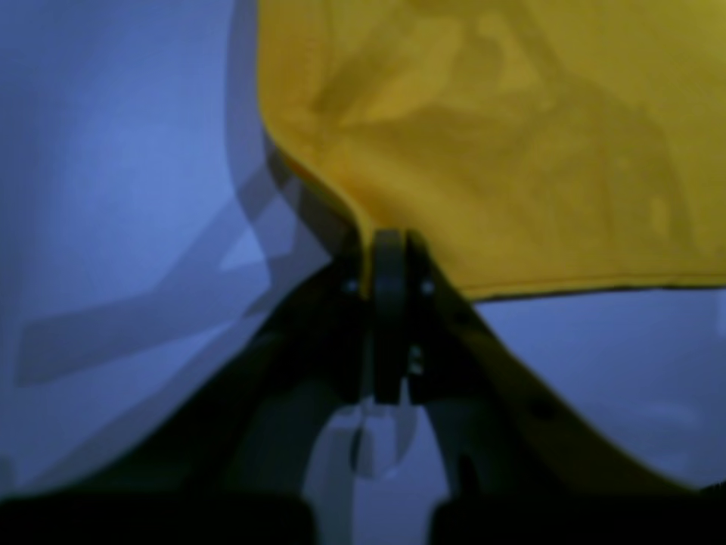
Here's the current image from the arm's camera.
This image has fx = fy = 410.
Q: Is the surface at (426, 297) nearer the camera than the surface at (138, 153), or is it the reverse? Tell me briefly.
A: The surface at (426, 297) sits closer.
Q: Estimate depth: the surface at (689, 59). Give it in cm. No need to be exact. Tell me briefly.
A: Estimated at 17 centimeters.
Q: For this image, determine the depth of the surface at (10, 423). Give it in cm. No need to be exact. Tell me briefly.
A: About 11 centimeters from the camera.
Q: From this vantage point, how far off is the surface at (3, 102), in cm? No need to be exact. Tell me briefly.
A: Approximately 10 centimeters.
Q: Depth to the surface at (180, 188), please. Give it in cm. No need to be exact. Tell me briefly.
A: 12 centimeters, roughly.
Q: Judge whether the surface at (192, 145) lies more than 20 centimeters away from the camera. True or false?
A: False
